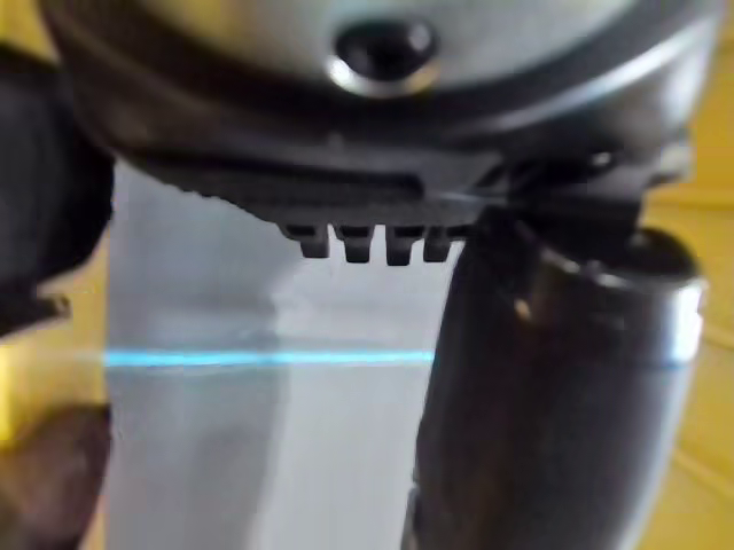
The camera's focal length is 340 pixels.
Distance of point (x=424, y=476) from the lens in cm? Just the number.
7.6
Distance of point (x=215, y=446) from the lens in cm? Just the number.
17.3
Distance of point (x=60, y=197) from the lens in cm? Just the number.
10.8
